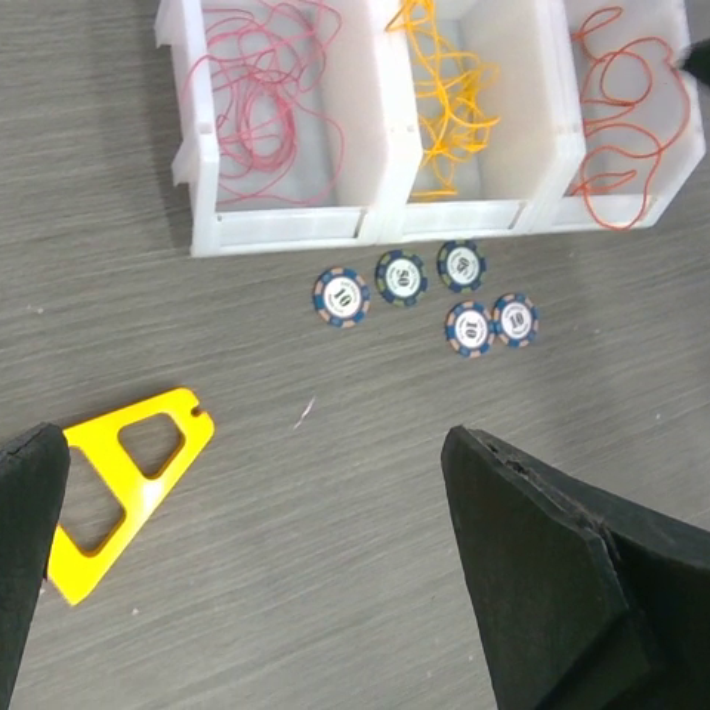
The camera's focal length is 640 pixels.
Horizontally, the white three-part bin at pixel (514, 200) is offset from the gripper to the right.
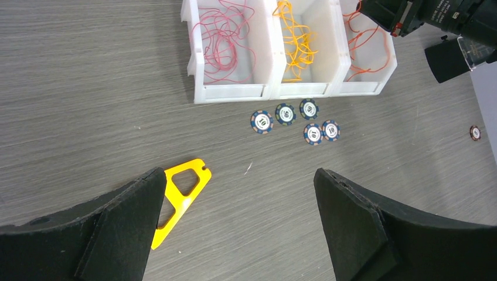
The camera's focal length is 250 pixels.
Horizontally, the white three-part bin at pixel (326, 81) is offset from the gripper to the right.
